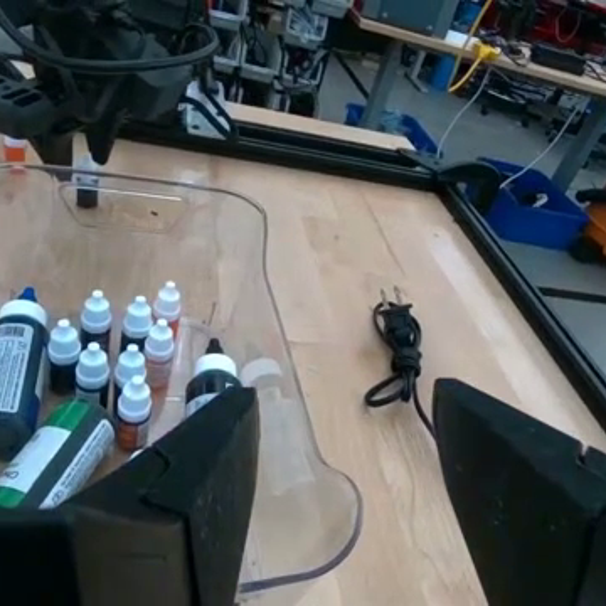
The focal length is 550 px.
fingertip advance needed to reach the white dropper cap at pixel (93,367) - 177 millimetres
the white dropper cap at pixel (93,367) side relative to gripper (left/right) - Left
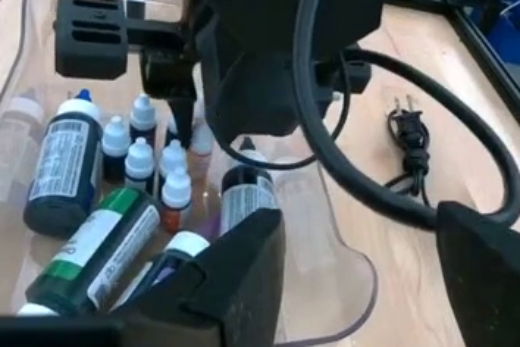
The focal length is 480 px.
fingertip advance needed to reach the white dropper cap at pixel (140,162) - 181 millimetres
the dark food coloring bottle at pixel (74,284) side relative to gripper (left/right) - Left
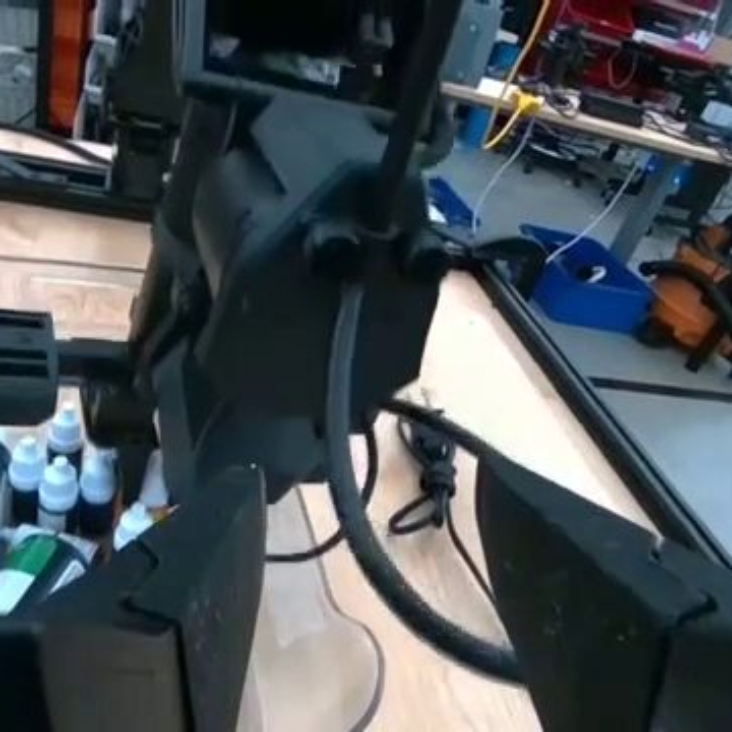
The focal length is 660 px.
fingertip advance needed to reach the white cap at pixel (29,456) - 183 millimetres
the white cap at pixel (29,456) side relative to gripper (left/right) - Left
